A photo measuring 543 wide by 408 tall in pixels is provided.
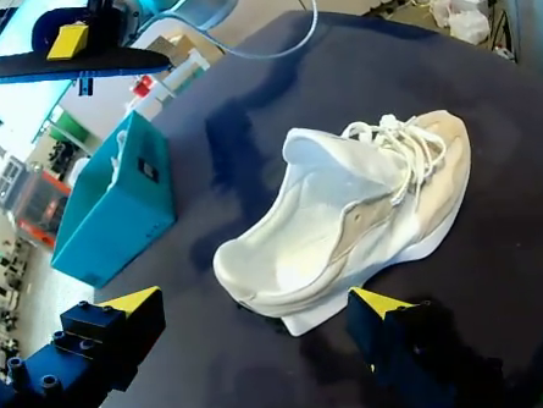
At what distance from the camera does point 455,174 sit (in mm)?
191

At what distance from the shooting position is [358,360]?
0.201 meters

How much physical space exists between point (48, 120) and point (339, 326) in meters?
1.709

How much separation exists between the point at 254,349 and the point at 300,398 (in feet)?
0.262

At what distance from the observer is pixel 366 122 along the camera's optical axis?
343 mm

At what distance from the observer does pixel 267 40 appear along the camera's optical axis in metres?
0.723

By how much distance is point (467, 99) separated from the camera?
0.858ft

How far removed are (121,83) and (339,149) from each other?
2.548m

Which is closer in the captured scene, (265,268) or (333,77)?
(265,268)

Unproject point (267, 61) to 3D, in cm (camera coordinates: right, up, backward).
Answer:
(-0.6, 38.5, -62.6)

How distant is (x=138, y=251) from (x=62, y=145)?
7.205 meters

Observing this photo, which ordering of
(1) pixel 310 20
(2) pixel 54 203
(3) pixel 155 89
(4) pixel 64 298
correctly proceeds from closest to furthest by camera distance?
(1) pixel 310 20
(3) pixel 155 89
(2) pixel 54 203
(4) pixel 64 298

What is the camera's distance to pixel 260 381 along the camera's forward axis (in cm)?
23.4

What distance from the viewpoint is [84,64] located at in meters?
0.115

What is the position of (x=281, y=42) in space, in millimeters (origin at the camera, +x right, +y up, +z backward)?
(36, 479, -661)

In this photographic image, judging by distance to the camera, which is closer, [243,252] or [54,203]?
[243,252]

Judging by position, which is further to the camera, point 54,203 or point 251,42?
point 54,203

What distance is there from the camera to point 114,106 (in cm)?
205.4

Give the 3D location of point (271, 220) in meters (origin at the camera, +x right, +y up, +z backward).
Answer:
(0.000, -0.015, -0.232)

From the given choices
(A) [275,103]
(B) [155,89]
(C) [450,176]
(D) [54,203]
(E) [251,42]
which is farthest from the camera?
(D) [54,203]

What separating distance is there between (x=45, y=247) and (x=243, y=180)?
3180mm

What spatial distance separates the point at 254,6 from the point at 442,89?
202.7 centimetres

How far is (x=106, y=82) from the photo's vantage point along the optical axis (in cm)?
186.3
